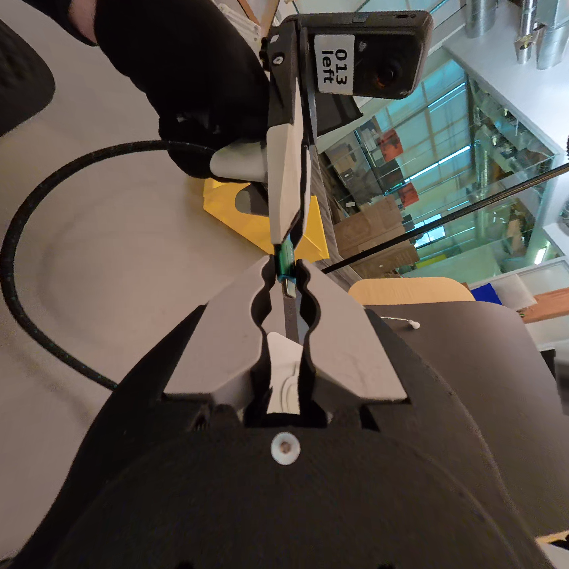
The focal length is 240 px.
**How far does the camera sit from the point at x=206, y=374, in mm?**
I'd say 69mm.

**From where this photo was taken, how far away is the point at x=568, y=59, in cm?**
257.0cm from the camera.

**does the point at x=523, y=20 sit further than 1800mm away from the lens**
Yes.

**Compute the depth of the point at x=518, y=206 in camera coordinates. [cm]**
Close to 375.4cm.

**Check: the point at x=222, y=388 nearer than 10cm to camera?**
Yes.

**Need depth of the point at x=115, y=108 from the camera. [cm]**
34.0cm or so.

